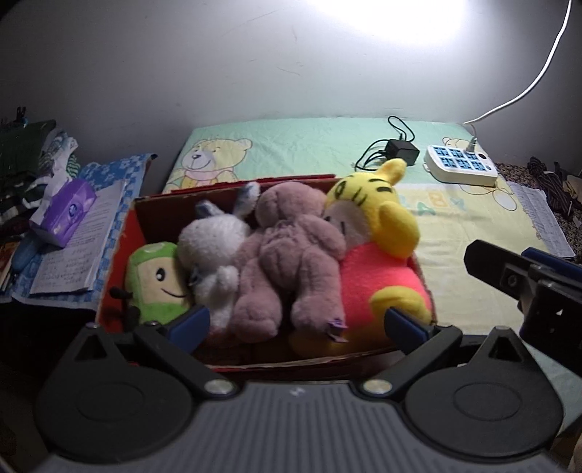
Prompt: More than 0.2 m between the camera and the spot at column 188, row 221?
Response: yep

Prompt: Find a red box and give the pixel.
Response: column 131, row 233

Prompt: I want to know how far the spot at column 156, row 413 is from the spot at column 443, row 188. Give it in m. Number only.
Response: 0.564

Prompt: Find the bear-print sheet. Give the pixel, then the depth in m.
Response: column 306, row 146, 0.567 m

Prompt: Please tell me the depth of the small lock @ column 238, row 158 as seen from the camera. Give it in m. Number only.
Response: can't see any small lock

